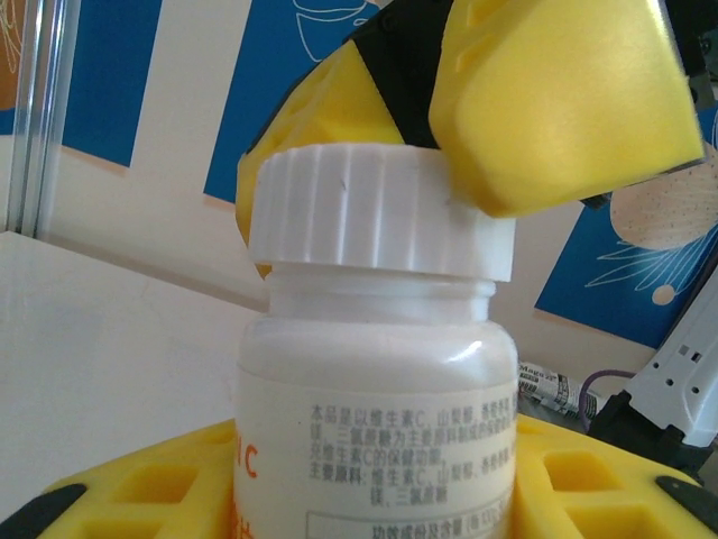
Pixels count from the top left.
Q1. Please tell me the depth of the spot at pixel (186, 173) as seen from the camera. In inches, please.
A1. 25.2 inches

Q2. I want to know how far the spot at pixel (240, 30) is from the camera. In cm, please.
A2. 58.7 centimetres

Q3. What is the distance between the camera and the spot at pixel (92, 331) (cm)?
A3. 47.0 centimetres

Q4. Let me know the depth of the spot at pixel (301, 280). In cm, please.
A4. 5.6 centimetres

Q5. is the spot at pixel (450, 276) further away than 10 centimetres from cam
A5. no

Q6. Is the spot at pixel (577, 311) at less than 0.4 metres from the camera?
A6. no

